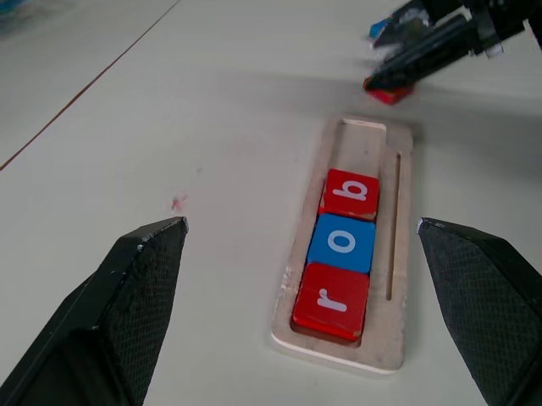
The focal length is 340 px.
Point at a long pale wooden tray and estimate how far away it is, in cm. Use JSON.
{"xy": [362, 145], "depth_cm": 22.2}
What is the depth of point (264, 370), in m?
0.143
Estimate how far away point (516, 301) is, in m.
0.062
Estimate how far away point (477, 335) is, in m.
0.074
